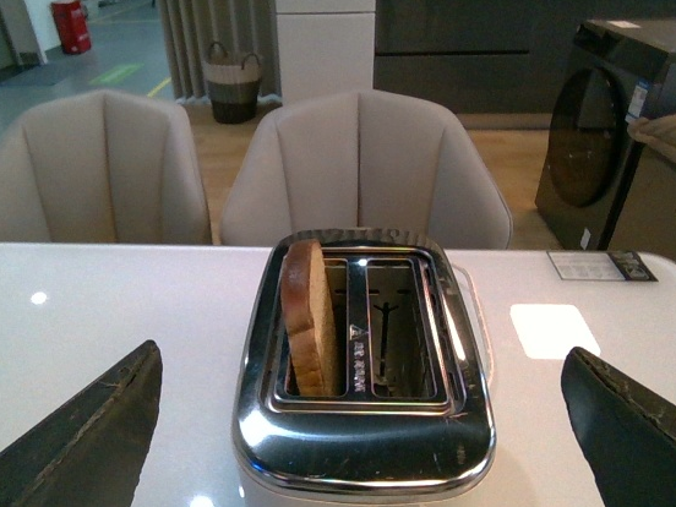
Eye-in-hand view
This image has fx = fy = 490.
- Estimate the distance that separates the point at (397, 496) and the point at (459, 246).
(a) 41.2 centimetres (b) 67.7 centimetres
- (b) 67.7 centimetres
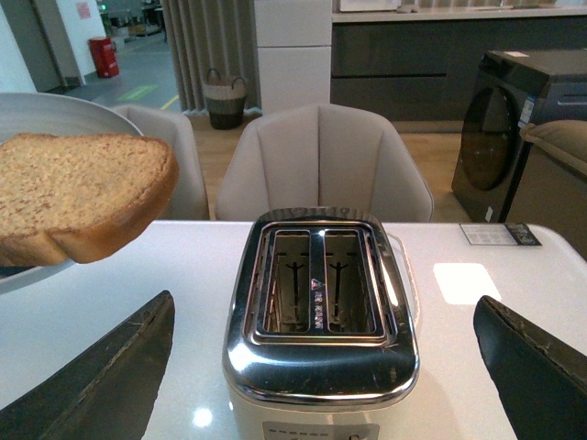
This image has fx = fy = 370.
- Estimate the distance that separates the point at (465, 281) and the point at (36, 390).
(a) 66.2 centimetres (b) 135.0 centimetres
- (a) 66.2 centimetres
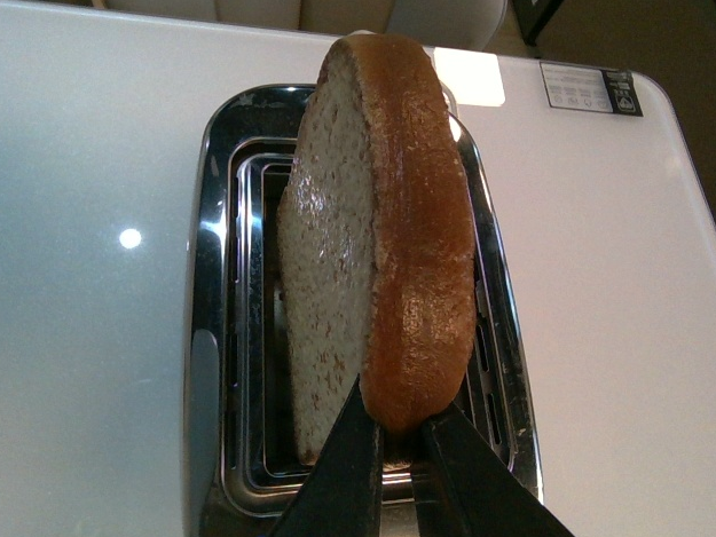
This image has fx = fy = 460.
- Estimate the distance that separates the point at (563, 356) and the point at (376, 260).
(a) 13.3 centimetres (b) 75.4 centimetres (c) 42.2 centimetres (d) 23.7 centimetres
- (c) 42.2 centimetres
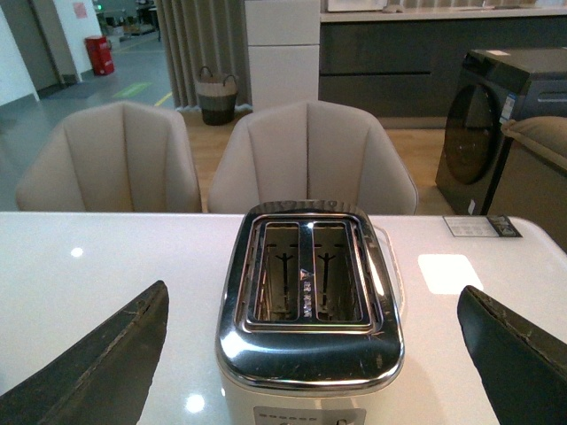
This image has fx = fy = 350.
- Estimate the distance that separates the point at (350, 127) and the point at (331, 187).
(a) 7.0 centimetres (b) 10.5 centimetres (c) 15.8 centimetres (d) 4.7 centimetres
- (c) 15.8 centimetres
